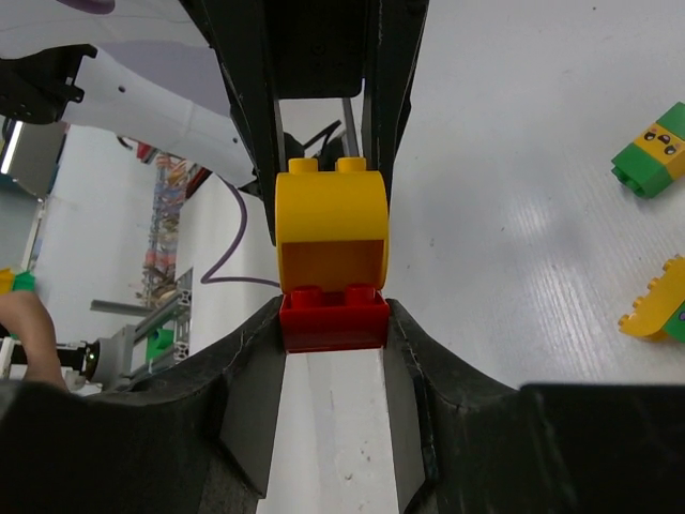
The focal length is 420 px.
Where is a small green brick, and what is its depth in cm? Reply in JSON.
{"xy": [638, 170], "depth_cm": 30.9}
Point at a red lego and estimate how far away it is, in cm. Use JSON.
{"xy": [319, 321], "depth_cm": 12.4}
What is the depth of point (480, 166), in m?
0.45
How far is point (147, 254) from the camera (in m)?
2.25
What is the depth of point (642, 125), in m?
0.34
